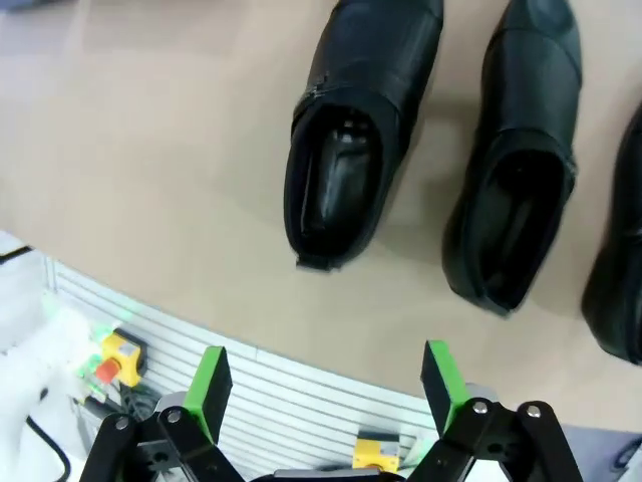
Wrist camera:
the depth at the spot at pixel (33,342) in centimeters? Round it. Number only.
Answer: 52
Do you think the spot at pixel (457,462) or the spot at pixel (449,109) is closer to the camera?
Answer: spot at pixel (457,462)
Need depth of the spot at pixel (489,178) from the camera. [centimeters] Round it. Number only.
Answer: 20
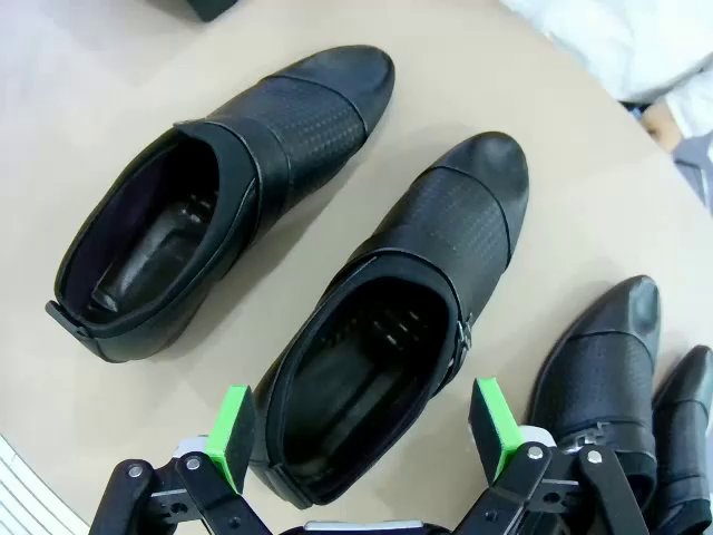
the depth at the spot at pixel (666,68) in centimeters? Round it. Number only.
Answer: 30
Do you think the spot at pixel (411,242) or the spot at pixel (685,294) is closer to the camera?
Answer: spot at pixel (411,242)
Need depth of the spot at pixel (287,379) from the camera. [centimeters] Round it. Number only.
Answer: 16
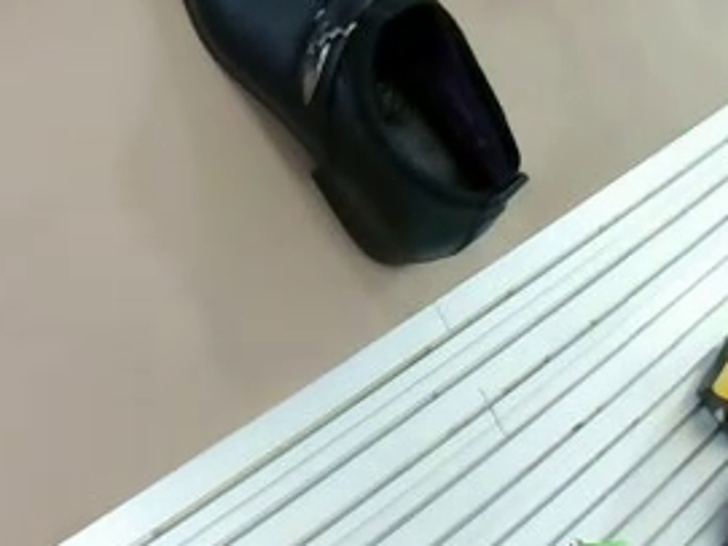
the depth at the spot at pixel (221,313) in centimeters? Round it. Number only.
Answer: 49
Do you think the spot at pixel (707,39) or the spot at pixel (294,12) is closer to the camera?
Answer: spot at pixel (294,12)
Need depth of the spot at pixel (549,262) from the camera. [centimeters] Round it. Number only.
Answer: 77
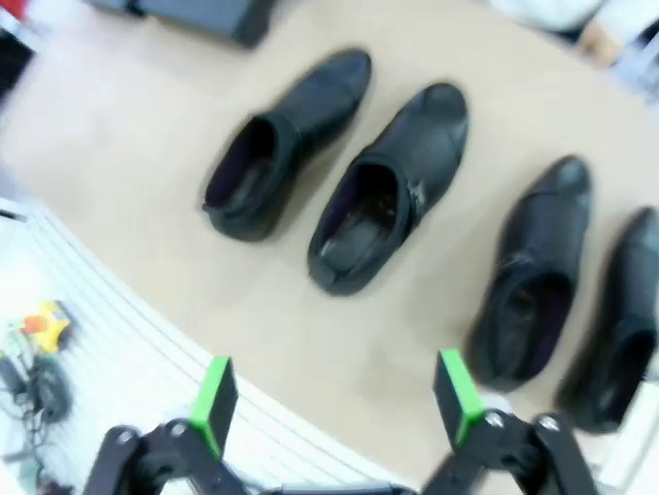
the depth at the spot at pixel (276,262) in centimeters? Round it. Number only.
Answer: 42
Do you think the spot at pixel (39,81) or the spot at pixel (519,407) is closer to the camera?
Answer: spot at pixel (519,407)
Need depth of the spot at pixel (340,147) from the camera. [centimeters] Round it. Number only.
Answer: 42
